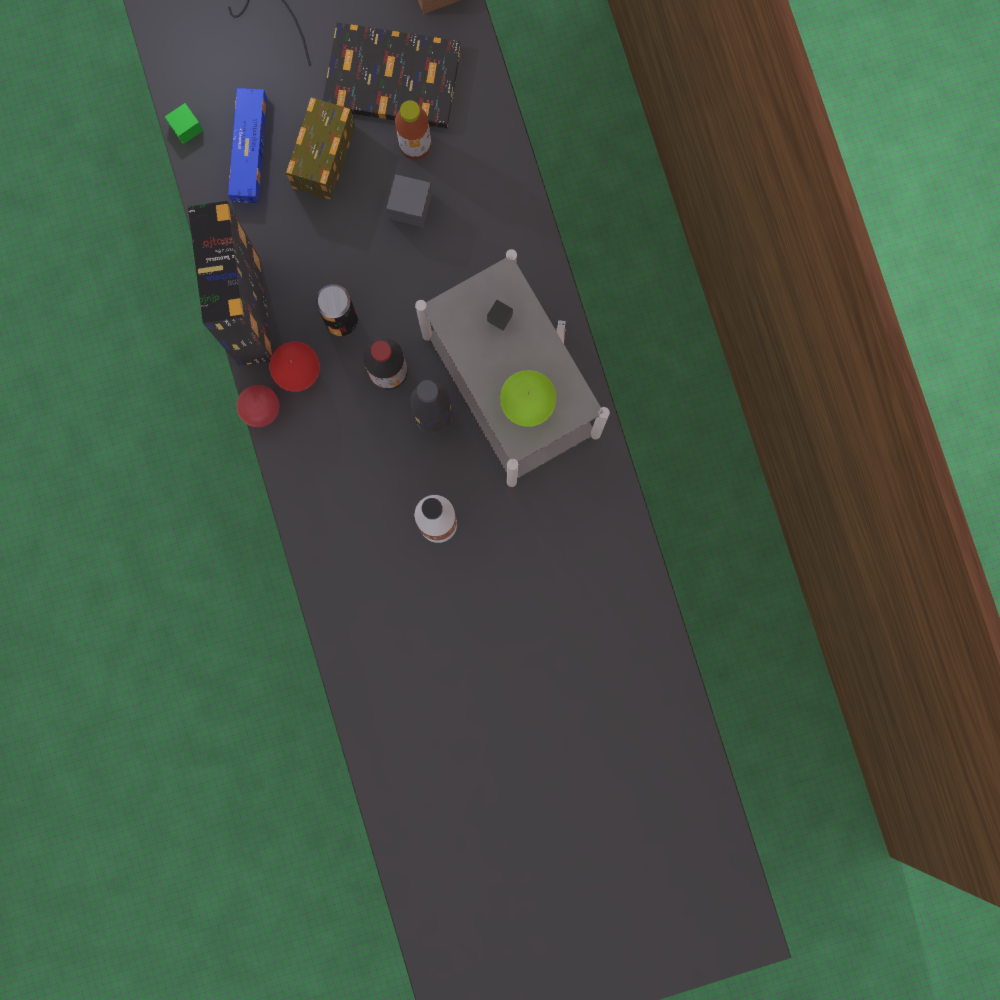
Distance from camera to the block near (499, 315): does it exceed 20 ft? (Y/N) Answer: N
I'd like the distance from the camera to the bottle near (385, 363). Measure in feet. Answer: Close to 7.8 ft.
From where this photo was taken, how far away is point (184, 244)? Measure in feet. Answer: Close to 10.4 ft.
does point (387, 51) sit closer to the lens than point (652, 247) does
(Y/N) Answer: Y
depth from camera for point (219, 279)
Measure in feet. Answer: 7.3 ft from the camera.
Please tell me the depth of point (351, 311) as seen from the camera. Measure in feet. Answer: It's roughly 8.0 ft from the lens.
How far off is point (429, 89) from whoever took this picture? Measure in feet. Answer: I'd estimate 8.3 ft.
